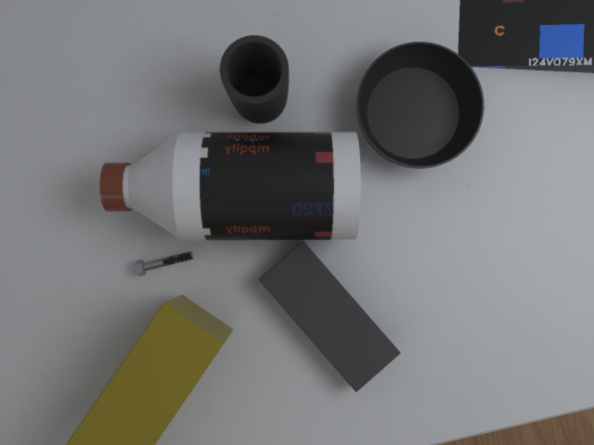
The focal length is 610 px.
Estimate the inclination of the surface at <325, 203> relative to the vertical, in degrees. 67
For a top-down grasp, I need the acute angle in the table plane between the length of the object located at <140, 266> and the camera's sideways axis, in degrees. 14
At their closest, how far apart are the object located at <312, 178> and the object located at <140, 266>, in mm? 15
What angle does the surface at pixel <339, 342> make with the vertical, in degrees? 90
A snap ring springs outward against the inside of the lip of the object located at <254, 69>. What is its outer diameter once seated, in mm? 31
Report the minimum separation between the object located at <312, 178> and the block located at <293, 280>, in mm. 3
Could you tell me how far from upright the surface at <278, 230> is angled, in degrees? 32
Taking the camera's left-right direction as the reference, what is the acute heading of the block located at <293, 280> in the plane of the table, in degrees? 49
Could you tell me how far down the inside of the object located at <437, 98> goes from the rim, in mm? 23
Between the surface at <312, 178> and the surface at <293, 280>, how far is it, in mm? 76
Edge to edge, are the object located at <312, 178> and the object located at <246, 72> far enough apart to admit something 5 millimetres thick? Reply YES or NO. YES
